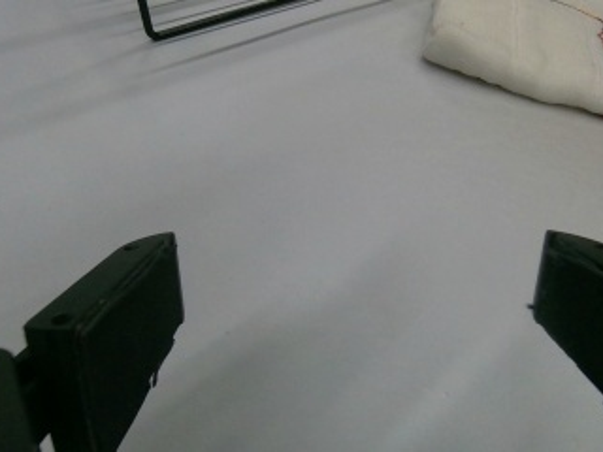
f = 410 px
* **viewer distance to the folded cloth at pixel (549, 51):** 8.9 in
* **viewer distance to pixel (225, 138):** 7.3 in
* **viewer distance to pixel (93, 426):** 2.4 in
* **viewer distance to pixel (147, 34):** 8.7 in
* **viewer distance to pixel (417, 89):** 8.8 in
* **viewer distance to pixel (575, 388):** 5.2 in
